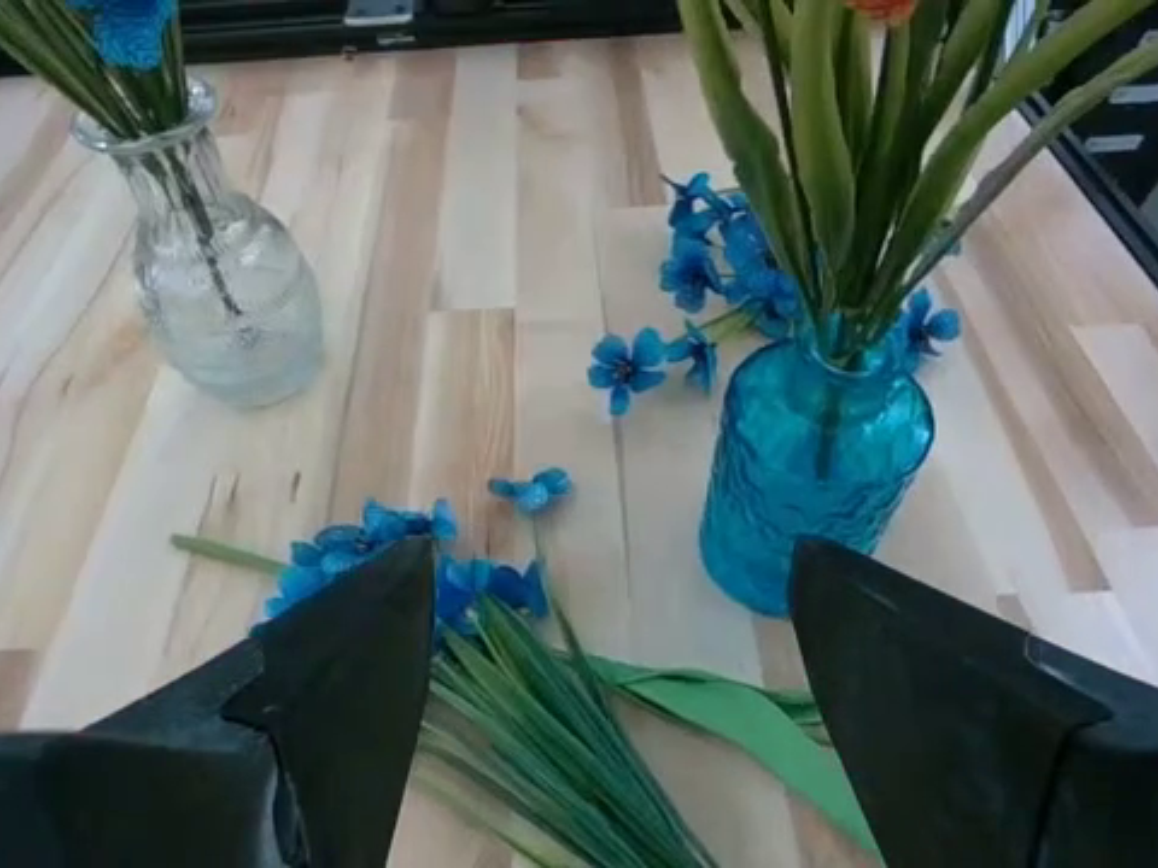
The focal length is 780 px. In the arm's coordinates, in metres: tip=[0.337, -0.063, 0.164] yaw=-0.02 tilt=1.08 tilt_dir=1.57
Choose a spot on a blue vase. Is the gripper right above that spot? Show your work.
Blue vase: at (816, 471)
Where the gripper would land: below the picture
Error right in the picture ≈ 0.066 m
Error up in the picture ≈ 0.085 m
Picture right, in the arm's axes = (cos(yaw), sin(yaw)) = (cos(-0.02), sin(-0.02)) = (1.000, -0.020)
Picture up, in the arm's axes = (-sin(yaw), cos(yaw)) = (0.020, 1.000)
Move = error right × picture right + error up × picture up = 0.066 × (1.000, -0.020) + 0.085 × (0.020, 1.000) = (0.068, 0.084) m
New position = tip + move = (0.337, -0.063) + (0.068, 0.084) = (0.405, 0.021) m
Distance to move = √(0.068² + 0.084²) = 0.108 m
Lined up (within 0.02 m)? 0.108 ≥ 0.02, so no
